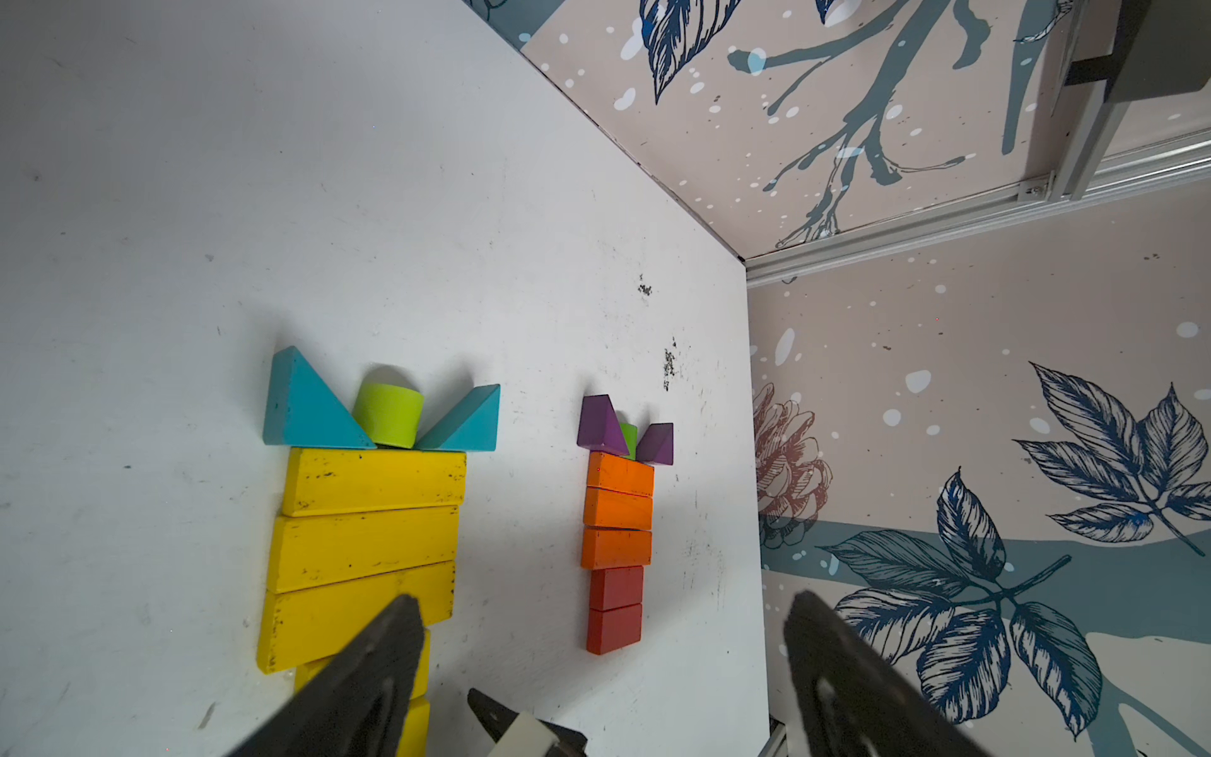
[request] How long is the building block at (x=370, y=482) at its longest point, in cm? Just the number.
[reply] 9.1
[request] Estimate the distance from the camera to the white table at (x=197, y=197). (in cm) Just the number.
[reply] 19.1
